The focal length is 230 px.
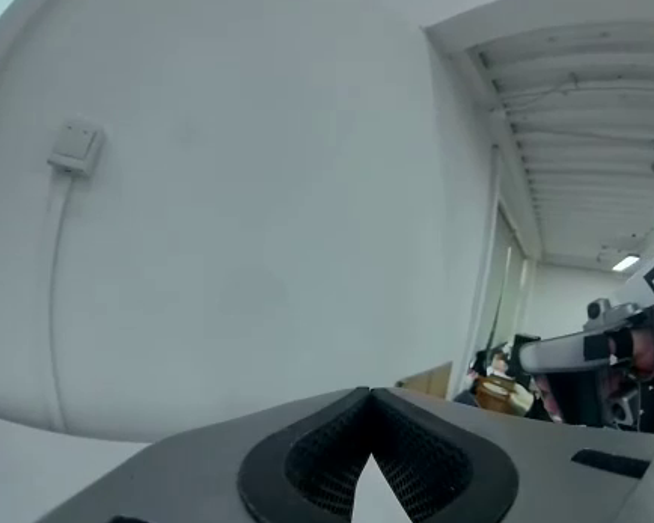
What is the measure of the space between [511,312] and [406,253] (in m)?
3.822

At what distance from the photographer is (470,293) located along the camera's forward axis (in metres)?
1.326

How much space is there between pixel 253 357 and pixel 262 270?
20.8 centimetres

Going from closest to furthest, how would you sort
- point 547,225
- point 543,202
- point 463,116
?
point 463,116, point 543,202, point 547,225

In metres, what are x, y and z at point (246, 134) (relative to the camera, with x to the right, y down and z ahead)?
(-0.179, -0.273, 0.460)

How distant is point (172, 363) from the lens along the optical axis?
1.320ft

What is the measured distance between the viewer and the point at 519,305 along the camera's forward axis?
354.1cm

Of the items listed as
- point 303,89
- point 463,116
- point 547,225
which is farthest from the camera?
point 547,225

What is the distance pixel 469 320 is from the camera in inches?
53.57

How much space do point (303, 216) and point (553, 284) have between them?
575.0 centimetres

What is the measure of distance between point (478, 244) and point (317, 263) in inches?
50.70

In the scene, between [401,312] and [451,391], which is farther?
[451,391]

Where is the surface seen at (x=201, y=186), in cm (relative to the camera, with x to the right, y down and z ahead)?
(-25.0, -14.9, 42.4)

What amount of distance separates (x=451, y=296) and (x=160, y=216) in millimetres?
1268

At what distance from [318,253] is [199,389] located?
0.428 meters

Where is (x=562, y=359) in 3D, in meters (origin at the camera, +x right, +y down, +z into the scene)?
(0.167, 0.069, 0.101)

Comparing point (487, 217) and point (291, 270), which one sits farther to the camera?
point (487, 217)

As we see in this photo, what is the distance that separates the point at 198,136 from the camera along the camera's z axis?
0.406 metres

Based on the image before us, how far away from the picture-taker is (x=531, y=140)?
4.550 ft

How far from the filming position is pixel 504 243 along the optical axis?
2.386m

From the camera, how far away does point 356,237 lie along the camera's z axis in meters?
0.672

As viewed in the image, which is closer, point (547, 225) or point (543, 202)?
point (543, 202)

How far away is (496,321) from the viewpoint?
2554 mm
